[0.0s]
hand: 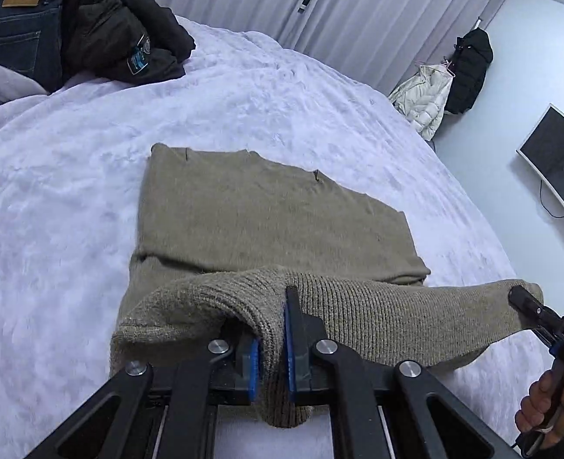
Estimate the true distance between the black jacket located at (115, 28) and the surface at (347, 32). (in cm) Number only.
166.0
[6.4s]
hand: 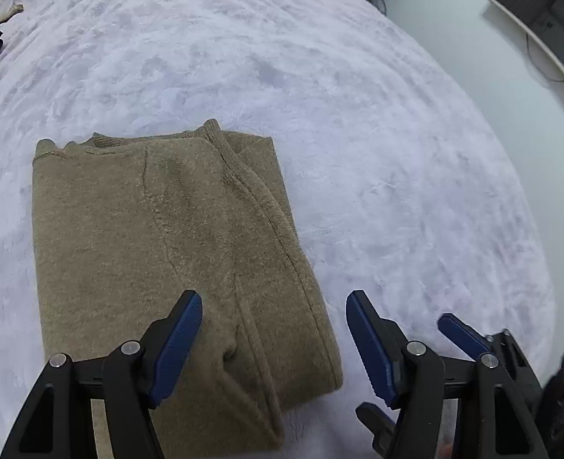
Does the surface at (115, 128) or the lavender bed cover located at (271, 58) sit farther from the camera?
lavender bed cover located at (271, 58)
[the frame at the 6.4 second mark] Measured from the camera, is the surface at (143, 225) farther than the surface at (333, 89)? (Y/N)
N.
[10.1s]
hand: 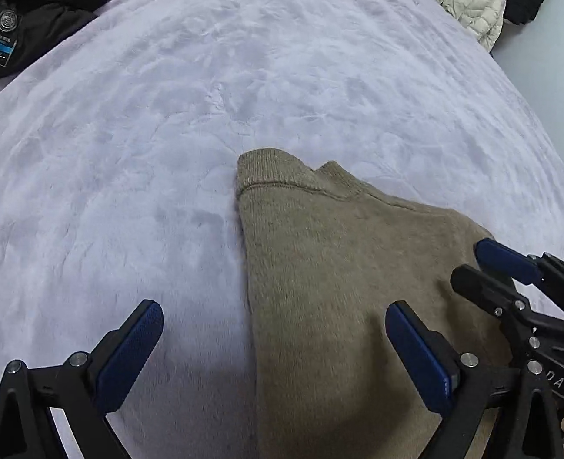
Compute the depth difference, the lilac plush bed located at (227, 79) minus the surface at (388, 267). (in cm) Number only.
5.6
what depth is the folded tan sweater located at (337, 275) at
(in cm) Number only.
14.7
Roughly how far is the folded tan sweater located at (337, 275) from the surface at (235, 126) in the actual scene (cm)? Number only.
13.7
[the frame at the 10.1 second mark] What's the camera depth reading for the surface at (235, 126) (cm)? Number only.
19.9
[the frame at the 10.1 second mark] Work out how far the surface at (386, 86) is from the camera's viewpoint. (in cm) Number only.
26.7
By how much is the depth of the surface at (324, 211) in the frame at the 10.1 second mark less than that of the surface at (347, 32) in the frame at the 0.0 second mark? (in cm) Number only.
127.4
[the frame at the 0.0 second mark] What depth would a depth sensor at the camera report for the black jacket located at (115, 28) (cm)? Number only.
33.3
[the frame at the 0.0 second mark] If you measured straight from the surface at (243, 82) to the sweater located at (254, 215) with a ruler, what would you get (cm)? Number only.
50.9
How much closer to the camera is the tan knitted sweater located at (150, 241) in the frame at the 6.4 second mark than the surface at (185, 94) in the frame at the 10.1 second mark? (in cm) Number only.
2.7
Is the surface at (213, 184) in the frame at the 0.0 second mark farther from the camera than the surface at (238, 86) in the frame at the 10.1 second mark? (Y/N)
Y.
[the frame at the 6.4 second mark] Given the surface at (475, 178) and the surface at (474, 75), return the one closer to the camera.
surface at (475, 178)
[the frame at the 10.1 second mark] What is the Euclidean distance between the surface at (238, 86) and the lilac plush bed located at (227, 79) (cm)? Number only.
1.4
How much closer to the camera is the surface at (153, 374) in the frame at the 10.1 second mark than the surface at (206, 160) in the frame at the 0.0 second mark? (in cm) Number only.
24.2
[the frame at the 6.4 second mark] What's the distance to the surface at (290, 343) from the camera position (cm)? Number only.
18.4
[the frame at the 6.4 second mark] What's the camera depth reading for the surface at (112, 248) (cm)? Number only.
16.0
